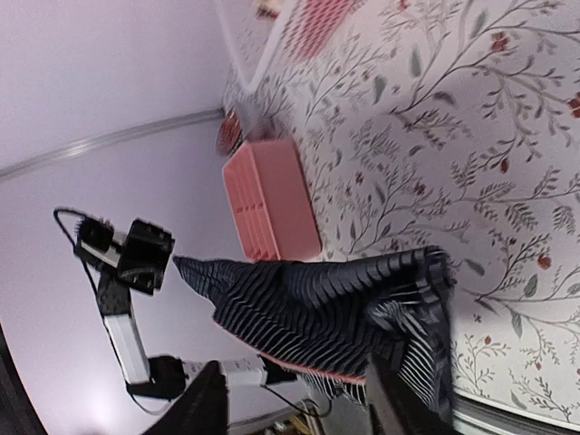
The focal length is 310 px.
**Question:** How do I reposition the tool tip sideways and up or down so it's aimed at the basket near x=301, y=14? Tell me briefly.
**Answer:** 0.9 cm right and 15.3 cm up.

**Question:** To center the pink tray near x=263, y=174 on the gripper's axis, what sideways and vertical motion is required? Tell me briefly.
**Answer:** You'd move 4.6 cm left and 6.6 cm down.

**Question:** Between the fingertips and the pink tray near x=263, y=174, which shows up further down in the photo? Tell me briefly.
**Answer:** The fingertips are further down in the photo.

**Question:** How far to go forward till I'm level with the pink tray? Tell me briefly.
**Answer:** 42.3 cm along the approach axis.

